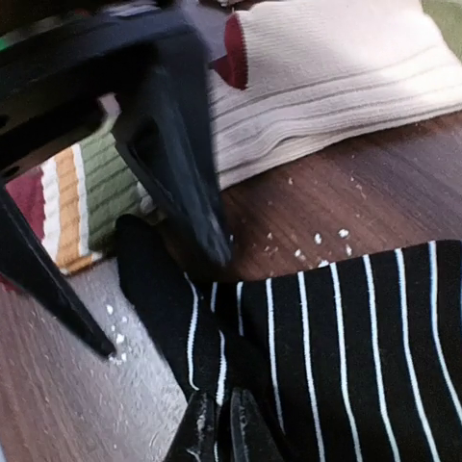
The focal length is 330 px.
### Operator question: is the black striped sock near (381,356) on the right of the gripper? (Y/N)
Y

